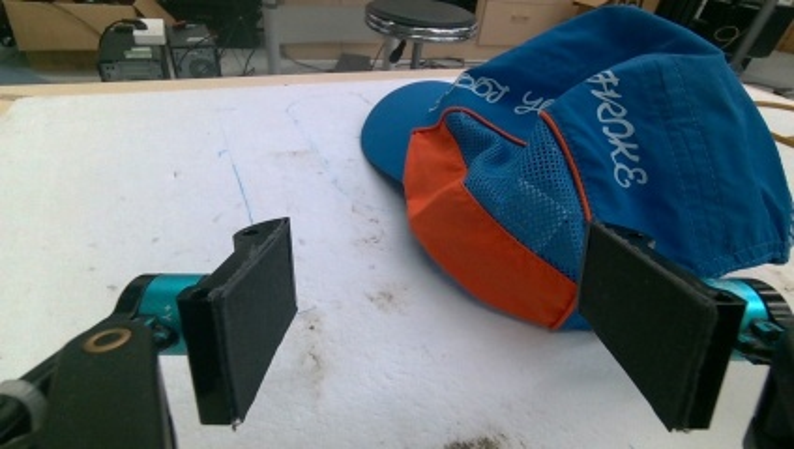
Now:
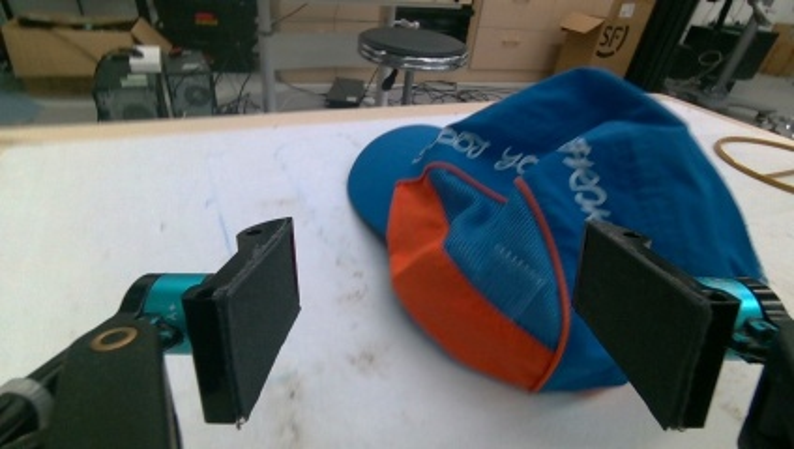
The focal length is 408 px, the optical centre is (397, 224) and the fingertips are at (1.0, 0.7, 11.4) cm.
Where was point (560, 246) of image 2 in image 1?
[587, 177]
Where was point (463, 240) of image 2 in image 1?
[483, 177]
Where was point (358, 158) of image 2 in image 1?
[371, 112]
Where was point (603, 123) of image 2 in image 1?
[631, 58]
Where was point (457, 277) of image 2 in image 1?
[477, 213]
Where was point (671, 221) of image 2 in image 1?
[703, 151]
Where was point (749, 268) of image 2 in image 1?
[784, 206]
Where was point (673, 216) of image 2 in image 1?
[705, 145]
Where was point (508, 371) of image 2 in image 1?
[529, 306]
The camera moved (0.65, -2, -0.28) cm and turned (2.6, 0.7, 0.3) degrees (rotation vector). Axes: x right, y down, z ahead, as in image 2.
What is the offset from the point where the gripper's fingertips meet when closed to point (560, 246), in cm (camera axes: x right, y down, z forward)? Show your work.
In image 1: (587, 177)
Lens distortion: small
Without the rotation = (587, 177) rotated by (-2.6, -0.7, -0.3) degrees = (580, 195)
Parallax in y = 195 - 246 = -51 px
Pixels from centre = 195 - 224 = -29 px
Depth = (focal length * move down - pixels from centre * move ahead) / parallax = (408 * (-2) - (-29) * (-0.28)) / (-51) = (-816 - 8.12) / (-51) = -824.12 / (-51) = 16.2 cm
Right of the camera = (x - centre x) * depth / focal length = (560 - 397) * 16.2 / 408 = 6.5 cm
Down from the camera = (y - centre y) * depth / focal length = (246 - 224) * 16.2 / 408 = 0.9 cm
Offset = (right, down, depth) - fingertips = (6.5, 0.9, 16.2) - (1.0, 0.7, 11.4) = (5.5, 0.2, 4.8) cm
Would closing now pinch that exact spot? no
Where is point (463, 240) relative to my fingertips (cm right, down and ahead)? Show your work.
In image 1: (483, 177)
Lens distortion: small
Without the rotation = (483, 177) rotated by (-2.6, -0.7, -0.3) degrees = (477, 195)
Parallax in y = 195 - 240 = -45 px
Pixels from centre = 195 - 224 = -29 px
Depth = (focal length * move down - pixels from centre * move ahead) / parallax = (408 * (-2) - (-29) * (-0.28)) / (-45) = (-816 - 8.12) / (-45) = -824.12 / (-45) = 18.3 cm
Right of the camera = (x - centre x) * depth / focal length = (463 - 397) * 18.3 / 408 = 3.0 cm
Down from the camera = (y - centre y) * depth / focal length = (240 - 224) * 18.3 / 408 = 0.7 cm
Offset = (right, down, depth) - fingertips = (3.0, 0.7, 18.3) - (1.0, 0.7, 11.4) = (2.0, 0.0, 6.9) cm
Would closing now pinch that exact spot? no
